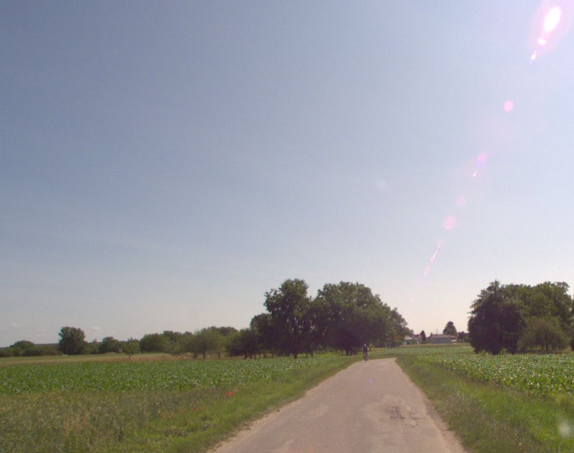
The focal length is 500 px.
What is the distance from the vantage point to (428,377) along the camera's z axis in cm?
1585

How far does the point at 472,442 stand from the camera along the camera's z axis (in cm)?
609

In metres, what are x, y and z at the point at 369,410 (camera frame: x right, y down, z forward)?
(1.78, 3.92, 10.29)

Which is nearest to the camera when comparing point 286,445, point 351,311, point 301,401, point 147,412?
point 286,445

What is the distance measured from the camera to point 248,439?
785cm

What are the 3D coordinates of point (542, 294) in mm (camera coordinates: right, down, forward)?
(35167, 8376, 63054)

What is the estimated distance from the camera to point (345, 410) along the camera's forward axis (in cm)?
1042

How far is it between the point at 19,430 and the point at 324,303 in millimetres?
72757

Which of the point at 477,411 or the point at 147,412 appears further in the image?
the point at 147,412

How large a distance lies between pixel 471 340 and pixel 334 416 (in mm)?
58500

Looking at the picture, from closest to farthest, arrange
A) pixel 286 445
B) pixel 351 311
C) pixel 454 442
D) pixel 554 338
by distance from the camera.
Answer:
pixel 454 442
pixel 286 445
pixel 554 338
pixel 351 311

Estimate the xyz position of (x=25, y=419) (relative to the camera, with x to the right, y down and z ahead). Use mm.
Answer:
(-4253, 3192, 8793)

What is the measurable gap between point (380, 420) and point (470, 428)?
2.46 metres

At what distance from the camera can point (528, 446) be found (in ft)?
16.2

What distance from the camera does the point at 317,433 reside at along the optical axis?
7901mm

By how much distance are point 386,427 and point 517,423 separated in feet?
8.45

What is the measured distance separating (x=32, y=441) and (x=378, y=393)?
899cm

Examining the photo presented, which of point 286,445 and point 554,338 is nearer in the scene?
point 286,445

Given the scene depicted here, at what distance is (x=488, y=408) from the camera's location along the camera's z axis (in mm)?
7775

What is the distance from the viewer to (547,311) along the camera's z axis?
63122 mm

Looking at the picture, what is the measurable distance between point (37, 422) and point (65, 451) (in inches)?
38.7

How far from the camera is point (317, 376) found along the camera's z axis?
2089cm

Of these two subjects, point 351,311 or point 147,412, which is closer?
point 147,412
